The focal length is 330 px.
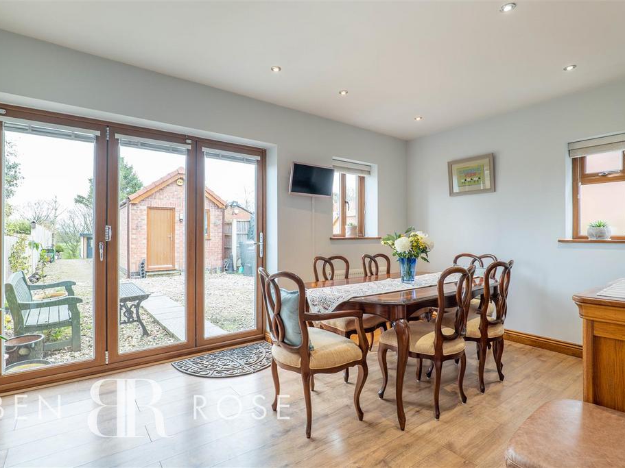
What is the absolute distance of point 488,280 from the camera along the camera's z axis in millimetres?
2532

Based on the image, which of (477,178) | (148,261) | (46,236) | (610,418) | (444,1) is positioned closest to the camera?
(610,418)

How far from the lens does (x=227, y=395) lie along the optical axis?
247 cm

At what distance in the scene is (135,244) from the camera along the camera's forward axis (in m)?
2.98

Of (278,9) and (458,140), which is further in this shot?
(458,140)

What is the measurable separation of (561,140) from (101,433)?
4692mm

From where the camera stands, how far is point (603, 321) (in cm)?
116

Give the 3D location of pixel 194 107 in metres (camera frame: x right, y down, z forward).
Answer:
(-1.12, -1.19, 3.09)

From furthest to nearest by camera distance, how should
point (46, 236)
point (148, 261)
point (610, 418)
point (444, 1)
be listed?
point (148, 261) > point (46, 236) > point (444, 1) > point (610, 418)

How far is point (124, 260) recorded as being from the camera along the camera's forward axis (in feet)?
9.56

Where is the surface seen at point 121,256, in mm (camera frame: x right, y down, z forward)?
(-1703, 202, 2897)

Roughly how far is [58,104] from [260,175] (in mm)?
1903

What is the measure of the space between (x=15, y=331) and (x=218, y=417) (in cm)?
174

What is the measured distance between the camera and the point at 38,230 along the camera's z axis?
2.53 meters

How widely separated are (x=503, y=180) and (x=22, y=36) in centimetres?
472

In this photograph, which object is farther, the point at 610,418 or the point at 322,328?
the point at 322,328

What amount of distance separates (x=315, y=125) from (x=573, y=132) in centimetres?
266

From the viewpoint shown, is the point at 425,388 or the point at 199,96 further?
the point at 199,96

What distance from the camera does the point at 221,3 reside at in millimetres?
2024

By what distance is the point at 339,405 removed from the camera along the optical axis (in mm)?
2364

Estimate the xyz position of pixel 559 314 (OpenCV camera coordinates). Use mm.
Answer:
(2552, 832, 3571)

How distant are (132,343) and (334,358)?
2006 mm

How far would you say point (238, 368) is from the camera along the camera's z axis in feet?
9.62
